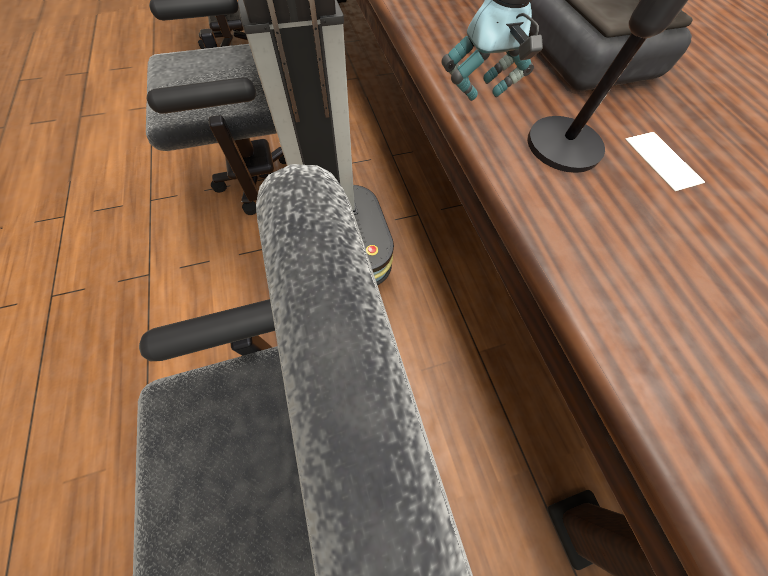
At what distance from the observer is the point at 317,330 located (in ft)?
0.653

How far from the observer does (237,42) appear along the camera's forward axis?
2.164 meters

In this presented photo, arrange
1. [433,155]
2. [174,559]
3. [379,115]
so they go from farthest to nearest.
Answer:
[379,115], [433,155], [174,559]

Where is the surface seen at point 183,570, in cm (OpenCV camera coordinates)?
(-36.9, 51.9, 55.3)

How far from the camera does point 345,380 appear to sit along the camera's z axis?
0.604 feet

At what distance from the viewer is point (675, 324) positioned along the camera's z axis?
21.62 inches

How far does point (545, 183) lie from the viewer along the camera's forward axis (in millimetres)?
684

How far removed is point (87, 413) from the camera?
111.3 centimetres

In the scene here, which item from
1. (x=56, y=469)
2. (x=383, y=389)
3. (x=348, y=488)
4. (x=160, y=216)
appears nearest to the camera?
(x=348, y=488)

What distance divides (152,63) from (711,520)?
78.42 inches

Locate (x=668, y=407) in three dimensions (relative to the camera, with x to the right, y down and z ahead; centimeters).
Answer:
(46.0, 19.3, 48.6)

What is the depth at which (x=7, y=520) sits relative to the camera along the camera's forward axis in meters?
0.972

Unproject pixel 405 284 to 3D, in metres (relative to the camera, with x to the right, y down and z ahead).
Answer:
(0.100, -0.016, 1.397)

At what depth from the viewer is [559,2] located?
0.812 meters

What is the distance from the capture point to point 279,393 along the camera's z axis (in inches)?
27.14

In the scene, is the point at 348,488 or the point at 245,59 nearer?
the point at 348,488

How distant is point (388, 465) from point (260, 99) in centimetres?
133.2

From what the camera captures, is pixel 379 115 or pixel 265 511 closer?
pixel 265 511

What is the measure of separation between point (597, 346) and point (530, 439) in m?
0.798

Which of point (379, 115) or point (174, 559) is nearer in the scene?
point (174, 559)

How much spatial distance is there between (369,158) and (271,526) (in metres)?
1.672

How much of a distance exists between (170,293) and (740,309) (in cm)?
178.6

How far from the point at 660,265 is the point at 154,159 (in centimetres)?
220.4
